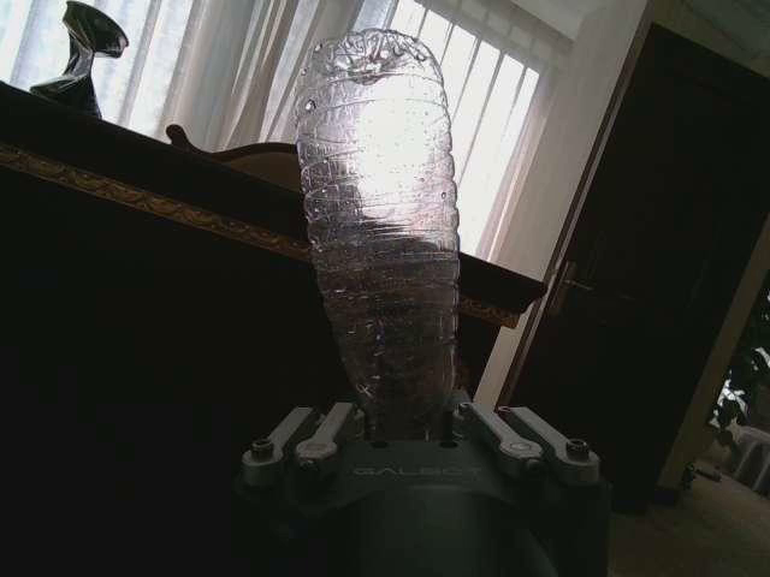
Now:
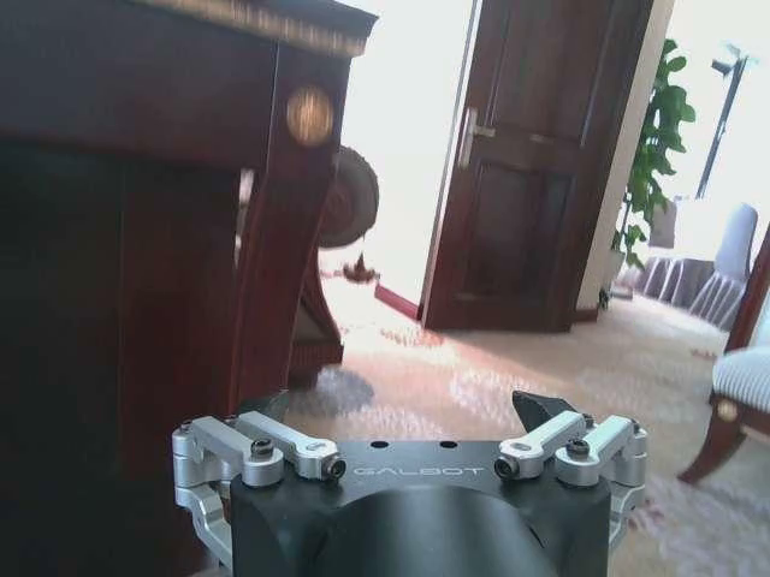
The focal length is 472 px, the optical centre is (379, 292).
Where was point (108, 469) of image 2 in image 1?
out of view
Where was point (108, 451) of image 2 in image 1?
out of view
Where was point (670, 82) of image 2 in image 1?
out of view
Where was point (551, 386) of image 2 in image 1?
out of view
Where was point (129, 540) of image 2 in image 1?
out of view
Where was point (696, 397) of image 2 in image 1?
out of view
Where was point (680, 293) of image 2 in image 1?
out of view
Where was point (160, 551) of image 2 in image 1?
out of view
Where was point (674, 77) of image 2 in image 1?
out of view
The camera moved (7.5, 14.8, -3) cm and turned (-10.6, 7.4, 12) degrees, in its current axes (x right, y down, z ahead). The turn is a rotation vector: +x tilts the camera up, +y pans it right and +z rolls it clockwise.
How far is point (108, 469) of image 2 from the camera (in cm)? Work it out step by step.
Same point in image 1: out of view, so can't triangulate
Depth ≈ 81.4 cm
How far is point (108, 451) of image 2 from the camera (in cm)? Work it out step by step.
Same point in image 1: out of view, so can't triangulate
Depth ≈ 80.8 cm
